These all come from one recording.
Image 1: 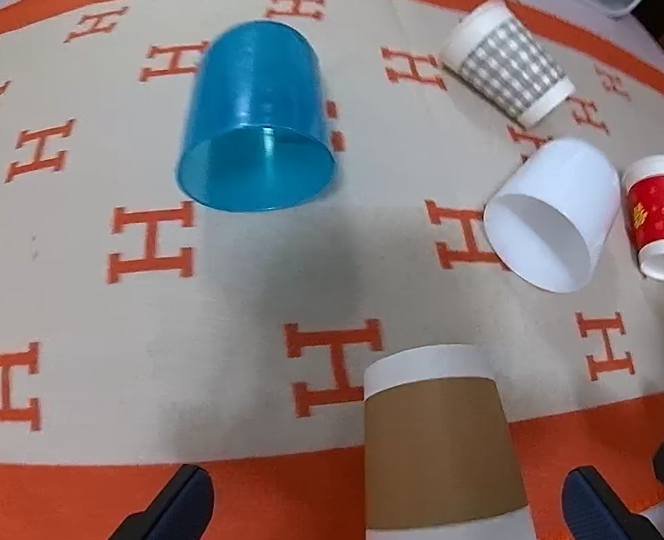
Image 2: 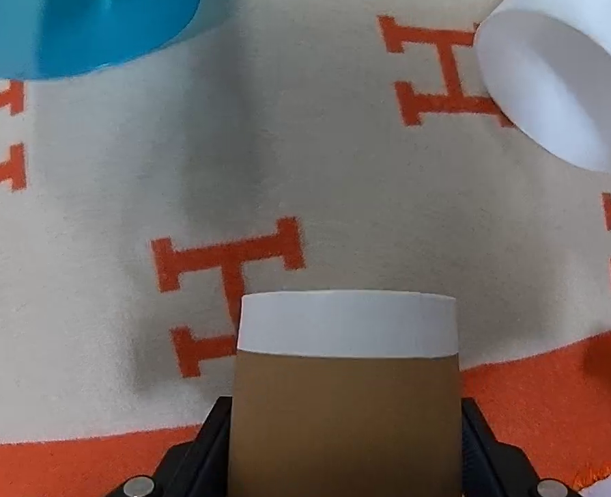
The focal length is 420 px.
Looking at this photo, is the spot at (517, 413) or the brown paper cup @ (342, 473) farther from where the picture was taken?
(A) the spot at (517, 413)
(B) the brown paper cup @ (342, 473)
(A)
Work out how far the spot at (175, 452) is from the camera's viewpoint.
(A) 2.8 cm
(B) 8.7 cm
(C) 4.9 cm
(B)
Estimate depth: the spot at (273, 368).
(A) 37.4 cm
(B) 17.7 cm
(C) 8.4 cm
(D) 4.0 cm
(C)
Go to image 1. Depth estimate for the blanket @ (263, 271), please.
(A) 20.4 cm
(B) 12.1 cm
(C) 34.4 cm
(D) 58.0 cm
(A)
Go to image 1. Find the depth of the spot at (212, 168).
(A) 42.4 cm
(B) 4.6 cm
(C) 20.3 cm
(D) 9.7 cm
(C)
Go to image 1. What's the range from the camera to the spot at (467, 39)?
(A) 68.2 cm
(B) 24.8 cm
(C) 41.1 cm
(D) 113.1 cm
(B)
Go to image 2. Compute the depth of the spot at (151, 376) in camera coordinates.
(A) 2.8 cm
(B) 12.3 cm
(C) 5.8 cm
(B)
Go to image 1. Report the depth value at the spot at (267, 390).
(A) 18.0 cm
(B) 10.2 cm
(A)
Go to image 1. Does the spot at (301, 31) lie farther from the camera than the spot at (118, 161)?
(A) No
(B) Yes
(B)
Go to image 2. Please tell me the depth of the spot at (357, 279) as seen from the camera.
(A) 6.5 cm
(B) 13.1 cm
(B)
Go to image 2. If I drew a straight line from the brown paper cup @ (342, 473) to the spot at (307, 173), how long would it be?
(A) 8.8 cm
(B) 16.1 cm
(A)
